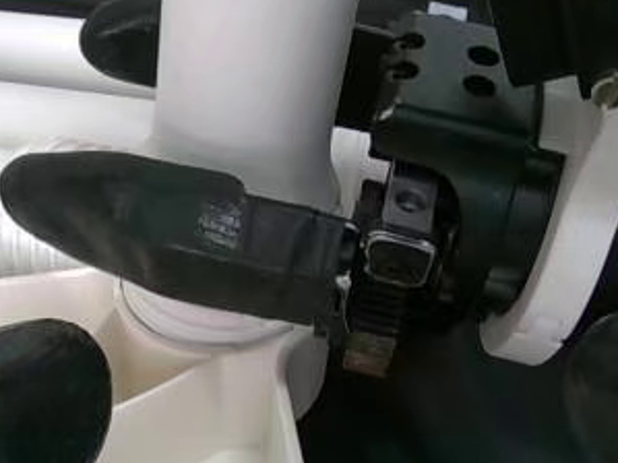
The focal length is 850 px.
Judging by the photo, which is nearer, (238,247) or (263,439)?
(238,247)

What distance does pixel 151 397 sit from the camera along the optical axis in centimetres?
18.8

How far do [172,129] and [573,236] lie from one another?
8.4 cm

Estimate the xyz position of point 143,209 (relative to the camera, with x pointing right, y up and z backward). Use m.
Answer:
(-0.031, 0.004, -0.156)

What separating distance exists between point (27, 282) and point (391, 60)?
98mm

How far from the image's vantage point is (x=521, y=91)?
6.52 inches

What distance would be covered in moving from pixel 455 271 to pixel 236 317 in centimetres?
5.1

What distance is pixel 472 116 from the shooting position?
158 mm

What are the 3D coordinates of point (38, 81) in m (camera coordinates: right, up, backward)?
(-0.104, 0.057, -0.319)

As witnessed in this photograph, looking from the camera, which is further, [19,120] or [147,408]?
[19,120]

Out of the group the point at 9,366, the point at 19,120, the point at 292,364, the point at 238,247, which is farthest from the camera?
the point at 19,120

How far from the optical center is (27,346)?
0.09 meters

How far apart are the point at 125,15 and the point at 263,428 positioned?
11.4 centimetres

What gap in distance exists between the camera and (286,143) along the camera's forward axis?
175 mm

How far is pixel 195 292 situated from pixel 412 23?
7.5 centimetres

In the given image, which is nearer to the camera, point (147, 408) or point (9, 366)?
point (9, 366)

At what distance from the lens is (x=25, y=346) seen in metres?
0.09

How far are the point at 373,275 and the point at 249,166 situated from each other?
0.04 m

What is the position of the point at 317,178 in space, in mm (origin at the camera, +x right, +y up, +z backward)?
(2, 11, -184)

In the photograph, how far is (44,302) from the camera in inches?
7.87

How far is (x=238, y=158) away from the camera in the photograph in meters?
0.17

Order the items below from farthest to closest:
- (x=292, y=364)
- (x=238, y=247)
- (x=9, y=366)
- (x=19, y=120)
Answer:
(x=19, y=120) > (x=292, y=364) > (x=238, y=247) > (x=9, y=366)

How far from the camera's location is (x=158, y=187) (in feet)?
0.52
